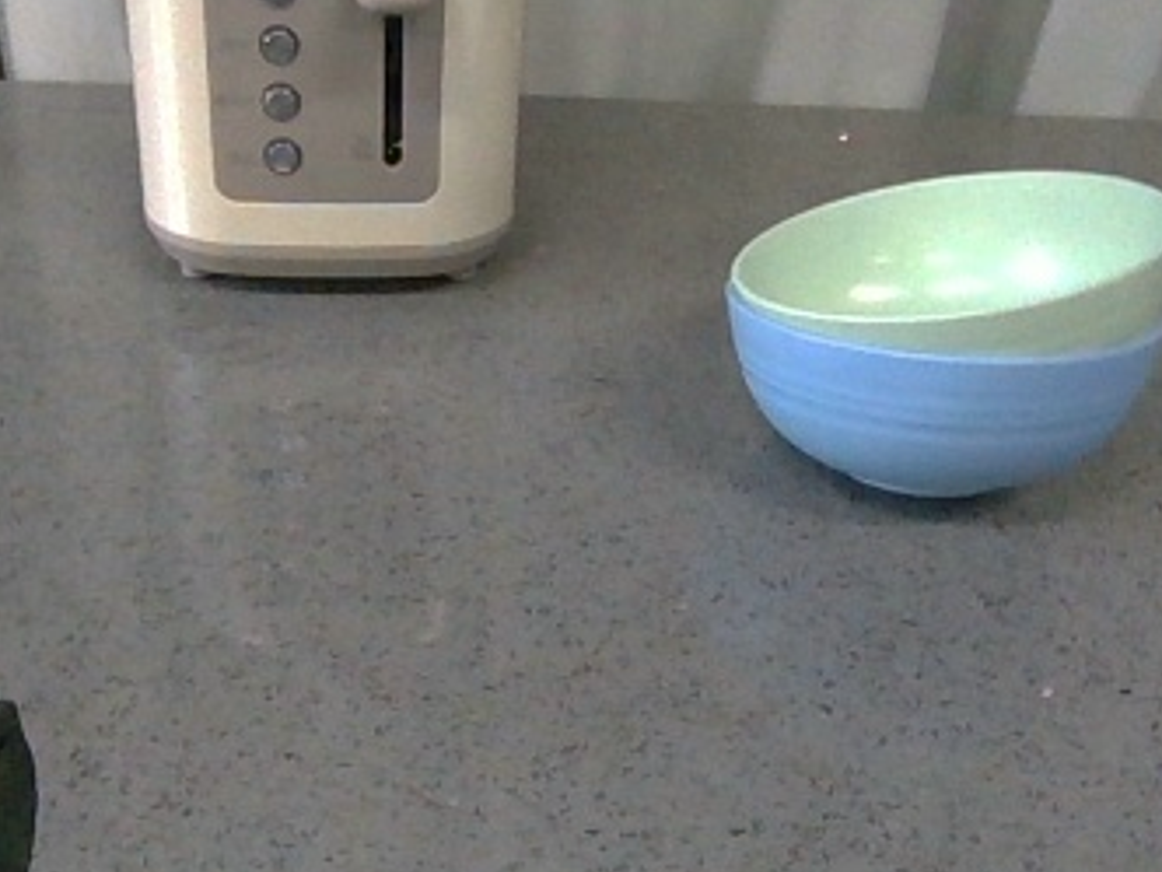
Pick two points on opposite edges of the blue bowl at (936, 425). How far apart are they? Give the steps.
Real size ≈ 10.9 cm
Edge pixels: (750, 386), (1124, 414)
Size in the image = √((1124 − 750)² + (414 − 386)²) = 375 px
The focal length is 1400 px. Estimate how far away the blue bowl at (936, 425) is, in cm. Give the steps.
Distance from the camera = focal length × real size / size in the image = 1400 × 10.9 / 375 = 40.7 cm
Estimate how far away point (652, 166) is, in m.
0.71
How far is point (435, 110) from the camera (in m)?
0.51
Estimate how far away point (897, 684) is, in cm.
37.8
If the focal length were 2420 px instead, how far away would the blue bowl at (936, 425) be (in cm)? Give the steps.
Distance from the camera = focal length × real size / size in the image = 2420 × 10.9 / 375 = 70.3 cm
